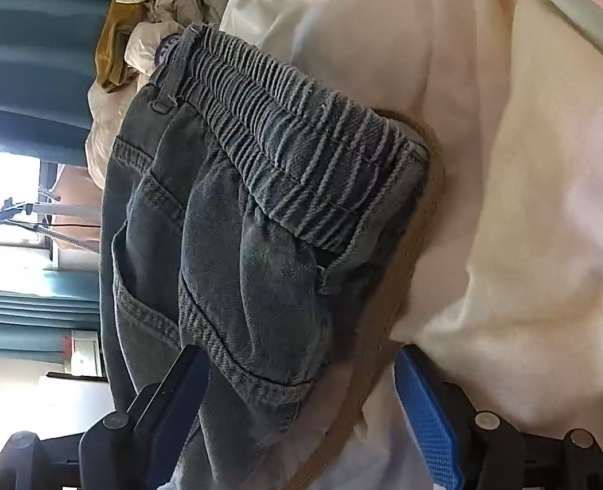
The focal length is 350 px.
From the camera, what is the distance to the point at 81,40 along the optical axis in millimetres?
852

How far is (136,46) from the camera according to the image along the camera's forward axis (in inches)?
22.92

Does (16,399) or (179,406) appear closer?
(179,406)

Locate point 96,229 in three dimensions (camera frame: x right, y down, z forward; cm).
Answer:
(-79.3, -6.8, 119.4)

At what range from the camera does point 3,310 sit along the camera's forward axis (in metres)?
1.32

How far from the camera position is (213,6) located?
0.56 meters

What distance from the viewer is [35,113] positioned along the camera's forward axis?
0.91 metres

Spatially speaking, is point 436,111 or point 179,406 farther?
point 436,111

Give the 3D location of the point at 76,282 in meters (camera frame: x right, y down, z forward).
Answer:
(-1.133, 0.177, 1.498)

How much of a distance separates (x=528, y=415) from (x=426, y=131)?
10.1cm

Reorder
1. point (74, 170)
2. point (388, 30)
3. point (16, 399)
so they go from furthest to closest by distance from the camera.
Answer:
point (16, 399)
point (74, 170)
point (388, 30)

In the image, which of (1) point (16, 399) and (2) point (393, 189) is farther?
(1) point (16, 399)

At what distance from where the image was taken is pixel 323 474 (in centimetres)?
13.0

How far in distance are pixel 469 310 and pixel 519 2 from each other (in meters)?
0.10

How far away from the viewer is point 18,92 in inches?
32.69

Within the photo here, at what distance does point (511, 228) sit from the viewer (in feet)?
0.25

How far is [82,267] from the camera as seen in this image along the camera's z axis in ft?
5.00

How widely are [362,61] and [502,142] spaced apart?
9.1 cm

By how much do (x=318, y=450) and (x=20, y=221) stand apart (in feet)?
4.54

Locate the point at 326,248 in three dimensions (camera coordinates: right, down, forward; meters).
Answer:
(0.008, 0.001, 0.111)

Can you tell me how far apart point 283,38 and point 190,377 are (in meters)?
0.21

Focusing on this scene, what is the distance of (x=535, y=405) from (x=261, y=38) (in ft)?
0.84

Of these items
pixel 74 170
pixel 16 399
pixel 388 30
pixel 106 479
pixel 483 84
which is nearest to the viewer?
pixel 106 479
